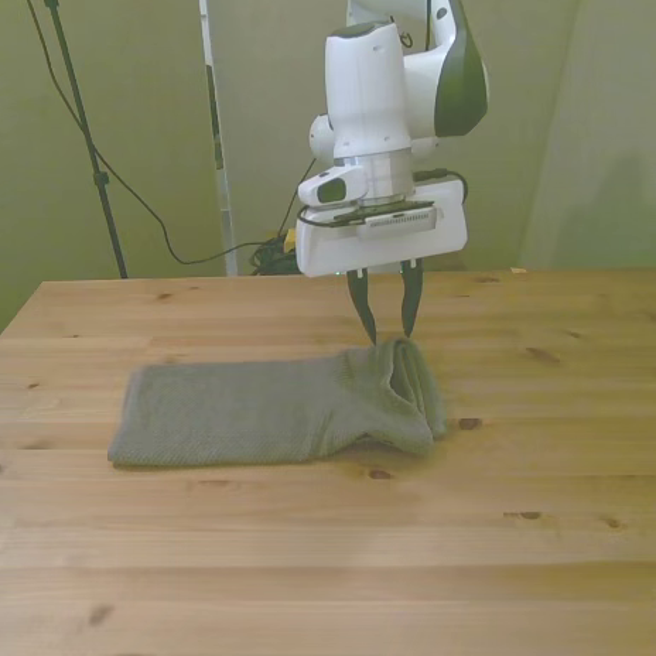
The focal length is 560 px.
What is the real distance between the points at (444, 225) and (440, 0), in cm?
27.6
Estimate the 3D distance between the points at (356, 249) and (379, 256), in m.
0.028
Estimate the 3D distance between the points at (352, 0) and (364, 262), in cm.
39.4
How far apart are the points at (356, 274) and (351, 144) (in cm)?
14.6
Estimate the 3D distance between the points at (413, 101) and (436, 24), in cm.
12.1
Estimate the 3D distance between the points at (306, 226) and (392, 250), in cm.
10.6
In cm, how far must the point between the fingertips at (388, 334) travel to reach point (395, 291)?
5.3
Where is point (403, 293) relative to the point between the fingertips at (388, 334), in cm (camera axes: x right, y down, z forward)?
1.4, -4.9, -2.4
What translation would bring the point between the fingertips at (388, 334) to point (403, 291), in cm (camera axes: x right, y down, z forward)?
1.4, -5.1, -2.4
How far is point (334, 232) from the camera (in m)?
0.622
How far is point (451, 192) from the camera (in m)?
0.629
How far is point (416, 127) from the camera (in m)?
0.645
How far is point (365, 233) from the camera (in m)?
0.626
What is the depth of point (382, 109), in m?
0.565
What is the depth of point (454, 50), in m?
0.624
